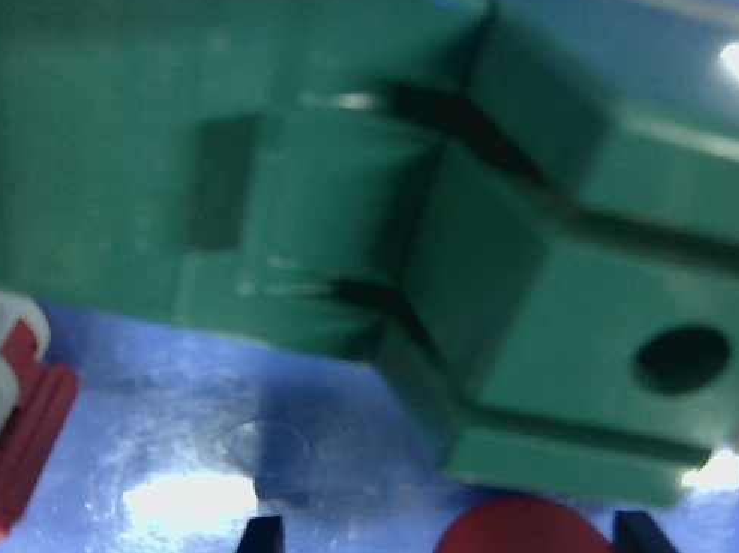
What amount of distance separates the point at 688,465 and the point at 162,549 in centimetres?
12.6

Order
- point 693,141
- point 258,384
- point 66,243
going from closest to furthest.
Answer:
point 693,141, point 66,243, point 258,384

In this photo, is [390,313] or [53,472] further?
[53,472]

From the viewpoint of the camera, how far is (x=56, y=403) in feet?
0.347

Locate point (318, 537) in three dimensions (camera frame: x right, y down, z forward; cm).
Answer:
(-1.1, 5.6, 14.8)

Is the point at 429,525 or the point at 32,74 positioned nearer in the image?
the point at 32,74

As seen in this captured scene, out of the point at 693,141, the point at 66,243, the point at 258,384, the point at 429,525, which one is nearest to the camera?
the point at 693,141

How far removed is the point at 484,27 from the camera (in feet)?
0.167

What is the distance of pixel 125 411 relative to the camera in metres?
0.126

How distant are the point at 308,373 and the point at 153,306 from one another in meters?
0.056

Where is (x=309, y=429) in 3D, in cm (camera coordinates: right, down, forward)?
(-1.1, 2.8, 12.8)

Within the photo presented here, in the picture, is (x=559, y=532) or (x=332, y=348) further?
(x=559, y=532)

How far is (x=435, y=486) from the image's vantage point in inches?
5.43

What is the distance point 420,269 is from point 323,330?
0.042ft

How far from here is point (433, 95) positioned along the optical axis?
54 mm

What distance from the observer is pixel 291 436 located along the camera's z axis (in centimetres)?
12.9

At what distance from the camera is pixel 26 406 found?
10.1cm

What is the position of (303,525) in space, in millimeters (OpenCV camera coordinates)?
(-14, 52, 146)

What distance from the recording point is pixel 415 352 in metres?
0.062

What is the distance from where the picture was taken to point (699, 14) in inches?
2.40

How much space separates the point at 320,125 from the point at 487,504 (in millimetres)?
98

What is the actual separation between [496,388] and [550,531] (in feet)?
0.285

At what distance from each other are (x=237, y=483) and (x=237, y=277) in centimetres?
8.5
